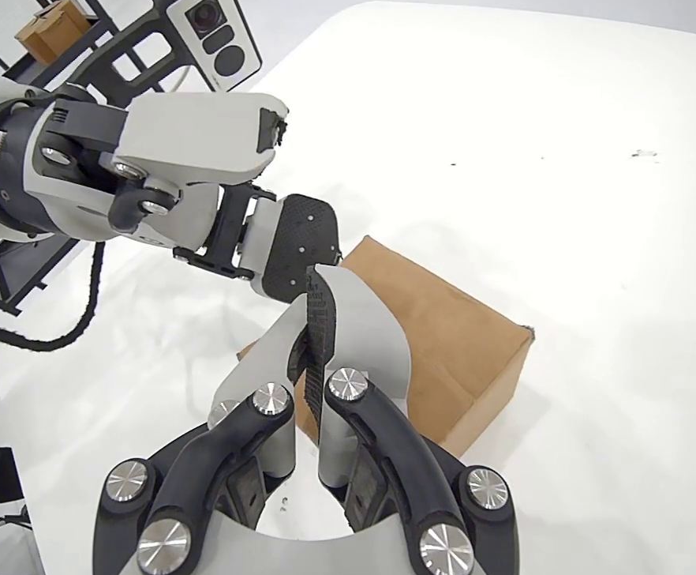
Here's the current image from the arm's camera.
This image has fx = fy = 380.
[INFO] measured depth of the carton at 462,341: 13.6 centimeters
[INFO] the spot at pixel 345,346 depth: 9.7 centimeters
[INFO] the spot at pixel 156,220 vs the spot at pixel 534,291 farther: The spot at pixel 534,291
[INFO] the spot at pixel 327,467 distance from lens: 9.1 centimeters
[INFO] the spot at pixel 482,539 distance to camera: 6.4 centimeters
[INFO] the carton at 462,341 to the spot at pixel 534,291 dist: 10.4 centimeters
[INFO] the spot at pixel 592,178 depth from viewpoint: 23.9 centimeters
